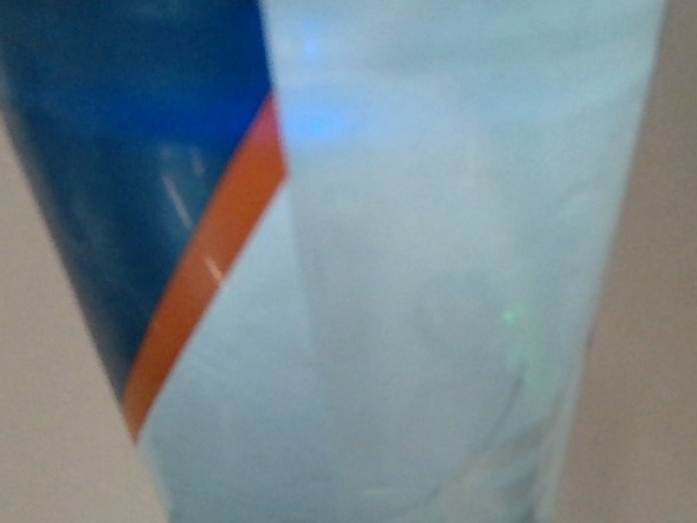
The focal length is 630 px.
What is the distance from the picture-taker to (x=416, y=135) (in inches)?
7.39

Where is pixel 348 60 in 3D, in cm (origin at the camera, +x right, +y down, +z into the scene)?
(0.0, -5.9, 19.0)

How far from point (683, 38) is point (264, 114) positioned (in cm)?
18.1

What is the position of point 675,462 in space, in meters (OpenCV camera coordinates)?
(0.143, 0.088, 0.257)

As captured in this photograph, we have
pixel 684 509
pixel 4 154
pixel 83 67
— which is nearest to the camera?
pixel 83 67

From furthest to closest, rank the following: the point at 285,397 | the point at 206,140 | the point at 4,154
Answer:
the point at 4,154 → the point at 206,140 → the point at 285,397

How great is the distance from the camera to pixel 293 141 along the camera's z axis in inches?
6.68

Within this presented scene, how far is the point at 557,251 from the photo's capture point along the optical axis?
26.7 cm

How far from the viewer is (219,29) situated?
199 mm

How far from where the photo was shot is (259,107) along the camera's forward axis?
0.18 metres

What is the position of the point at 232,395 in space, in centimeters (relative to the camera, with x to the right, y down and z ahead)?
(-1.9, 2.3, 10.7)

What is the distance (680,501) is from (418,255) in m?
0.19

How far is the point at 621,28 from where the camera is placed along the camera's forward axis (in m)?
0.24

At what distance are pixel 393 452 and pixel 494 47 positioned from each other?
0.560 ft

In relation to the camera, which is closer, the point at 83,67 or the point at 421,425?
the point at 421,425

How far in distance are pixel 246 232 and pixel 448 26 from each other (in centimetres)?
12.1

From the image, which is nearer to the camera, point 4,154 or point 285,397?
point 285,397

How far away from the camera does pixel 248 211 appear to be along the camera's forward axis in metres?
0.15

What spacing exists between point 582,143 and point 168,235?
184mm

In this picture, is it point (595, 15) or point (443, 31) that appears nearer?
point (443, 31)

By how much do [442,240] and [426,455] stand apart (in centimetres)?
8.3

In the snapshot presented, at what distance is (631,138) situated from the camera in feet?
0.81

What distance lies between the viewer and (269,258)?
12.5 cm
